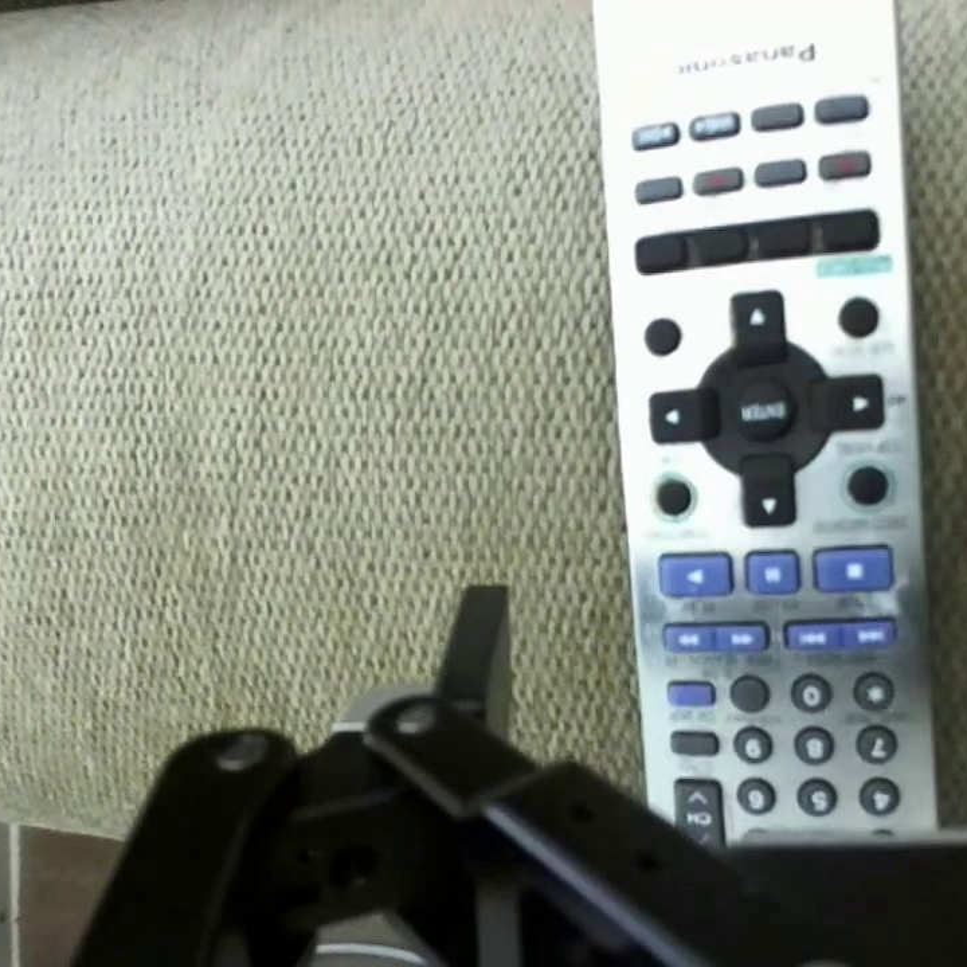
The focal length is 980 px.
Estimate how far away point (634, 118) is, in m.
0.182
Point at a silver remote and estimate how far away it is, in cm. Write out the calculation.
Location: (751, 118)
Endpoints: (618, 424), (914, 408)
Apparent size = √((914 − 618)² + (424 − 408)²) = 296 px
True size ≈ 5.2 cm
Distance = focal length × true size ÷ apparent size = 980 × 5.2 ÷ 296 = 17.2 cm
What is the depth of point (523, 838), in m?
0.087
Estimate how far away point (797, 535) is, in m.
0.175
